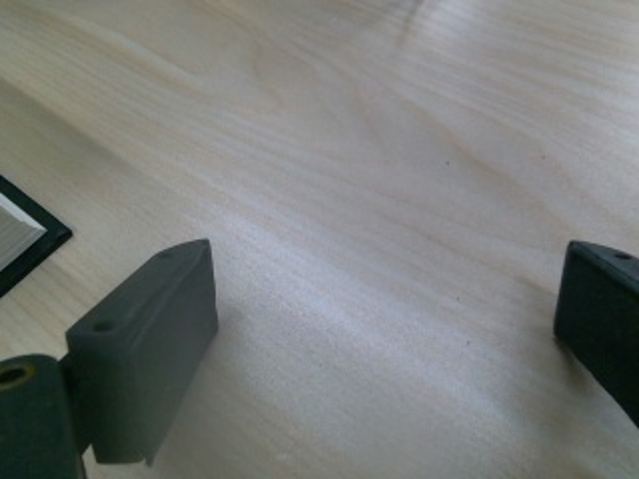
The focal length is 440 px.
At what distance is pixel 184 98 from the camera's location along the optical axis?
14.1cm

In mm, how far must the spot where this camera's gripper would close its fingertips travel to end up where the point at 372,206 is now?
16

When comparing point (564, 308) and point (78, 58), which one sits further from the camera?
point (78, 58)

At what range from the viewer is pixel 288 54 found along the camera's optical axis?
149mm

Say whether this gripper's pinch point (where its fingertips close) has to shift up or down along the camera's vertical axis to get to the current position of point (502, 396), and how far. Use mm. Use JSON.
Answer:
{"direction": "down", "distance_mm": 28}

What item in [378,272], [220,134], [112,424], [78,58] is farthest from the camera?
[78,58]

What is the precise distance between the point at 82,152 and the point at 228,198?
4.9 centimetres

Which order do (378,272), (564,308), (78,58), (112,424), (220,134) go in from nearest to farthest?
(112,424) < (564,308) < (378,272) < (220,134) < (78,58)

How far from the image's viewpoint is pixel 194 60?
0.491 feet

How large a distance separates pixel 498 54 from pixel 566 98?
2.8 centimetres

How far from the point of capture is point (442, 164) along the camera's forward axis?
0.402 ft

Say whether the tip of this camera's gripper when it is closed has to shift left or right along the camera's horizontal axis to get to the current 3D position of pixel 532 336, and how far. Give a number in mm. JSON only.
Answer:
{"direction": "right", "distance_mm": 33}

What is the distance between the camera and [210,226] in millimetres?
117

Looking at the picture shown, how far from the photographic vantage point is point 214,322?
0.338 feet

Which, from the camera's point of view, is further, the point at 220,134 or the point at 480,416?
the point at 220,134

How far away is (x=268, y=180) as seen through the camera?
0.123m

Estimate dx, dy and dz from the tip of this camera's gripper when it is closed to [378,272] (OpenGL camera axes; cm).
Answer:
(-0.1, -0.2, 0.4)

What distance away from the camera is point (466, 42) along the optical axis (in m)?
0.147

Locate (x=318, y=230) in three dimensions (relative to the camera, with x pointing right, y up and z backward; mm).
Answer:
(0, 2, -115)

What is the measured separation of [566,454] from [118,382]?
0.086 metres

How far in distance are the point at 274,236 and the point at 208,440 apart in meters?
0.050

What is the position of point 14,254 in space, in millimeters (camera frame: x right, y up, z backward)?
(-76, -4, -113)

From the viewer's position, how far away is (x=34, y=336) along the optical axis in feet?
0.347

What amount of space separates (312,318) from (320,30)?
10.6 cm

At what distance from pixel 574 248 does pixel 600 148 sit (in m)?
0.062

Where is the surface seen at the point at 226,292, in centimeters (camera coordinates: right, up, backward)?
(-2.2, -1.3, -10.8)
